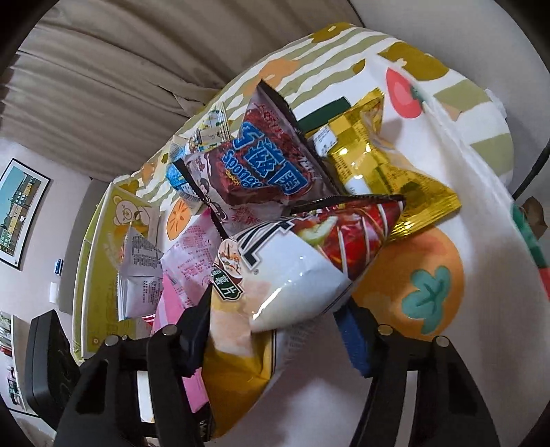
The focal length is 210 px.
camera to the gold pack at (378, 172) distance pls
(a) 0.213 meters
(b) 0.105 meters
b
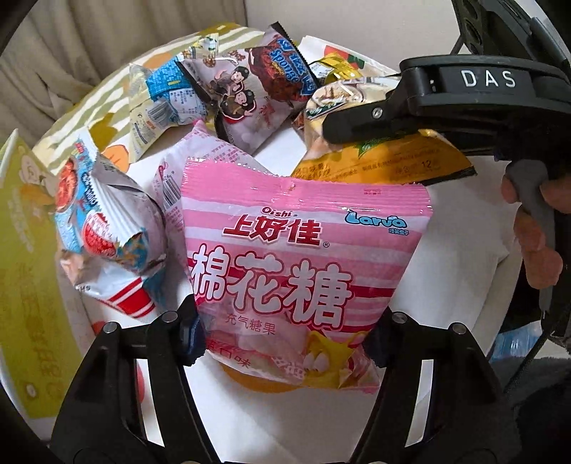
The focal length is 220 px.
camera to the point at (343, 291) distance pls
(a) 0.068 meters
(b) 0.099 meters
a
